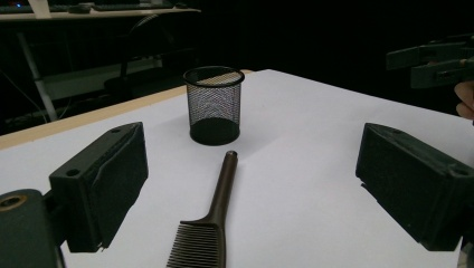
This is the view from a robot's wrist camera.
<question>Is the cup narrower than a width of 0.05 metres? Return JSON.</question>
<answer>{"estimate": false}</answer>
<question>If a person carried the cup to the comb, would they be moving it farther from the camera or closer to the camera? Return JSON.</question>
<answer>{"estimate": "closer"}</answer>
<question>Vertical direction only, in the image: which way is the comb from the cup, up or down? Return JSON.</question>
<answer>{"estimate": "down"}</answer>
